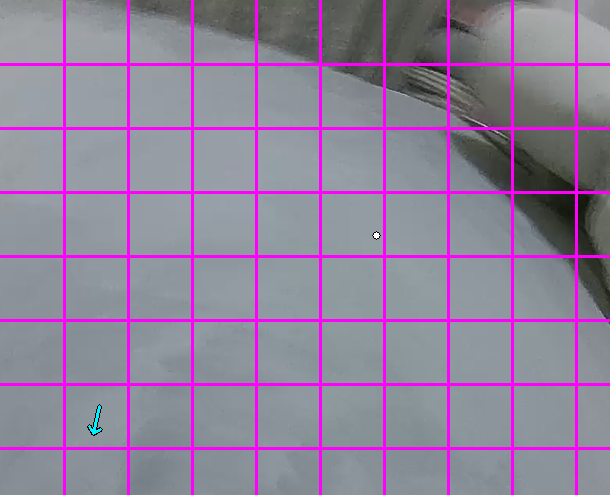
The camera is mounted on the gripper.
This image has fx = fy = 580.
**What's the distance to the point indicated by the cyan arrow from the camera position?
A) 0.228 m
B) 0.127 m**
A) 0.228 m

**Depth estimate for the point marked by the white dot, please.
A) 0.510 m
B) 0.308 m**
A) 0.510 m

